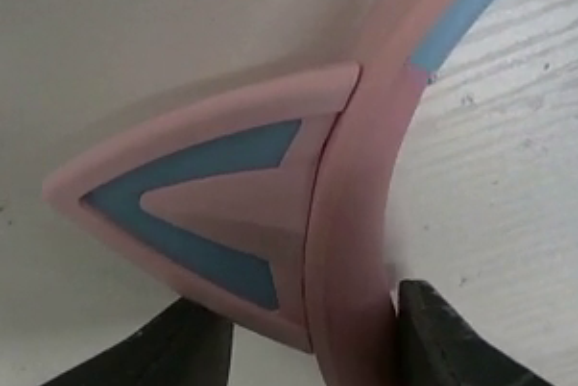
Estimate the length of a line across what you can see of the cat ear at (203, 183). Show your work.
Real size ≈ 3.8 cm
Edges: (73, 160), (309, 203)
Size in the image = √((309 - 73)² + (203 - 160)²) = 240 px
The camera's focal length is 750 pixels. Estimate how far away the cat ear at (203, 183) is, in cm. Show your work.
Distance = focal length × real size / size in the image = 750 × 3.8 / 240 = 11.9 cm
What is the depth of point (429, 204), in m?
0.151
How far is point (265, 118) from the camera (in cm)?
11.2
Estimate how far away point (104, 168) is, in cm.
11.8
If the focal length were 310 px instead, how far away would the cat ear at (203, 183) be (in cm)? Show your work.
Distance = focal length × real size / size in the image = 310 × 3.8 / 240 = 4.9 cm
